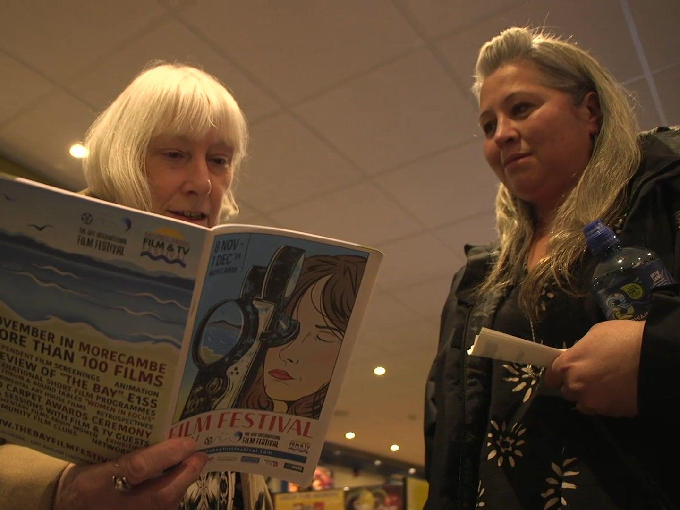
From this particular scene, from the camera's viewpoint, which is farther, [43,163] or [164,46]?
[43,163]

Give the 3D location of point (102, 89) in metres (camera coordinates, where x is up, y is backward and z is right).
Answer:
(0.68, -2.49, -0.97)

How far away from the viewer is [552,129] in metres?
1.01

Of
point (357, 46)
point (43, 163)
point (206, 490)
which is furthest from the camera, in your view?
point (43, 163)

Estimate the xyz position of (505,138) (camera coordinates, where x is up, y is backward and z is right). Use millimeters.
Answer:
(191, -1029, 271)

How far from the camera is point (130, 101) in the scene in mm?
992

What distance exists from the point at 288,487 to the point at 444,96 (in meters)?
7.08

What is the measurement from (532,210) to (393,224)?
2.34 meters

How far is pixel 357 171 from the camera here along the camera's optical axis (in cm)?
296

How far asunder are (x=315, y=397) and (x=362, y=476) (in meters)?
10.8

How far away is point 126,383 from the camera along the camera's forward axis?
23.8 inches

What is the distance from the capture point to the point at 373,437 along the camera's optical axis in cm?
907

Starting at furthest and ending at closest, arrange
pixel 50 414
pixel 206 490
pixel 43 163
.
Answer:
pixel 43 163 → pixel 206 490 → pixel 50 414

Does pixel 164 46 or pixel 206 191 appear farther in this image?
pixel 164 46

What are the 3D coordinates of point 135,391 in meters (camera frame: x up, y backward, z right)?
(-0.14, -0.61, -0.20)

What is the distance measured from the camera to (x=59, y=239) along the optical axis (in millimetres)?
587

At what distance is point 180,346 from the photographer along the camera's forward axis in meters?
0.60

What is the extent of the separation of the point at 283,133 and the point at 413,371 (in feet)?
12.8

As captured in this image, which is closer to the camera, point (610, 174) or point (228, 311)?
point (228, 311)

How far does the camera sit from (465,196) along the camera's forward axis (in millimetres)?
3181

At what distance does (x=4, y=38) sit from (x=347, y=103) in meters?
1.33

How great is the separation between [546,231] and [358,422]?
7.47m

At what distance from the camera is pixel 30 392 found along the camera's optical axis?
24.0 inches
